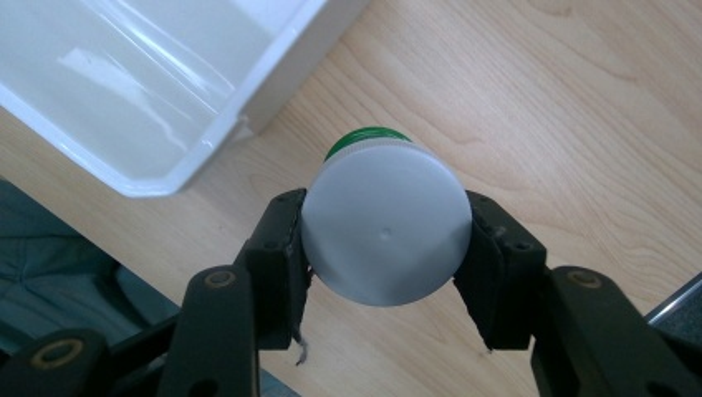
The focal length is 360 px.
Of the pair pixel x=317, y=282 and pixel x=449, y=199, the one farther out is pixel x=317, y=282.
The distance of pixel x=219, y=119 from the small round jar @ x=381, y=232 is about 7.9 centimeters.
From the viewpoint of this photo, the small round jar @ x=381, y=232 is 8.5 centimeters away.
